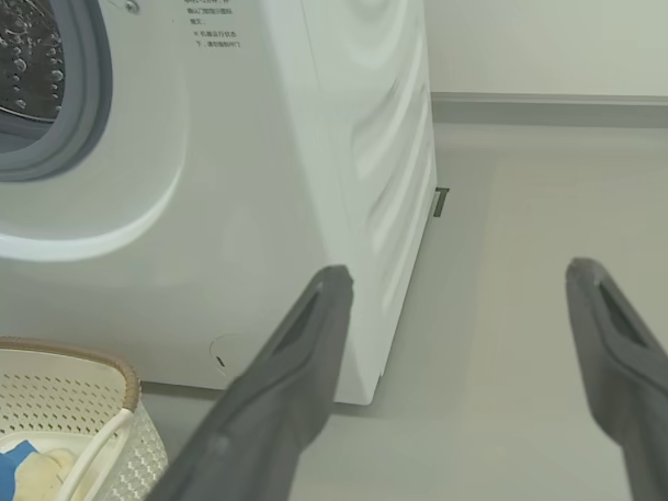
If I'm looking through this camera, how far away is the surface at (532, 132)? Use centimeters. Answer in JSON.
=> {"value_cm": 97.9}
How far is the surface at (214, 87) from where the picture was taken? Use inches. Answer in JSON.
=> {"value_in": 15.1}
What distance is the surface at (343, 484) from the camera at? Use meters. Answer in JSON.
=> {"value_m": 0.590}
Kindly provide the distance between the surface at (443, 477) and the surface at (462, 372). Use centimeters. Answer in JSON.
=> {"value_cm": 12.6}
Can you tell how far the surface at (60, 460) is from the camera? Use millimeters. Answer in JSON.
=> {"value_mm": 648}
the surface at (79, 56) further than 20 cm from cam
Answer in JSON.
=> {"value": true}
